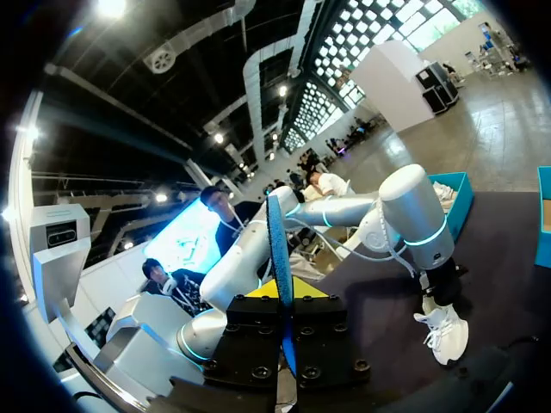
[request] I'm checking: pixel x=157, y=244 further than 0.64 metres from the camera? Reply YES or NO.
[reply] YES
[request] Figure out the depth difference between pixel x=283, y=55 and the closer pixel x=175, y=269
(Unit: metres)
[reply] 2.89 metres
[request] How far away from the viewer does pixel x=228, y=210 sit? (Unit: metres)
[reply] 1.50 metres
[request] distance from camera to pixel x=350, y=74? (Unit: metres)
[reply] 4.54 metres
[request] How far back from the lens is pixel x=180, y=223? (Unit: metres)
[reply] 1.64 metres
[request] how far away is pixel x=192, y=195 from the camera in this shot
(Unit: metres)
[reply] 6.83 metres
